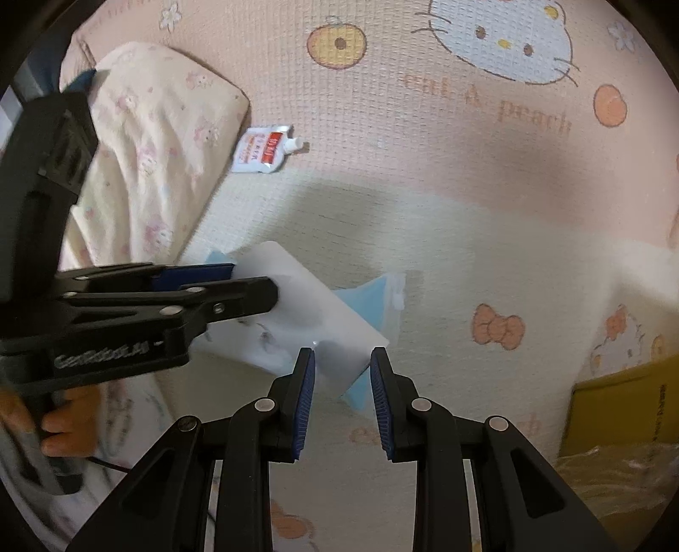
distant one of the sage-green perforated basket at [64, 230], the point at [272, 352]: Sage-green perforated basket not found
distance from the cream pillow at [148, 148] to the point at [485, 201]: 15.2in
